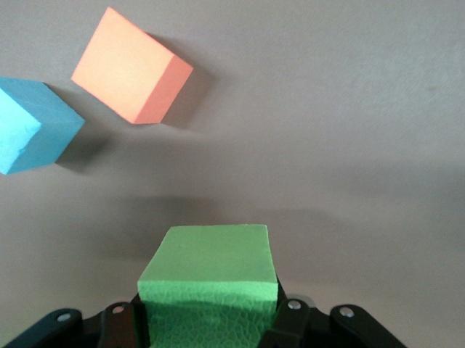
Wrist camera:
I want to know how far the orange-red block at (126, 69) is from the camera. approximately 20.6 cm
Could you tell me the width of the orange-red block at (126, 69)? approximately 8.0 cm
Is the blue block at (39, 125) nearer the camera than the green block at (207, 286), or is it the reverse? the green block
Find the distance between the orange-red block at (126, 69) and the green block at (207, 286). approximately 16.8 cm
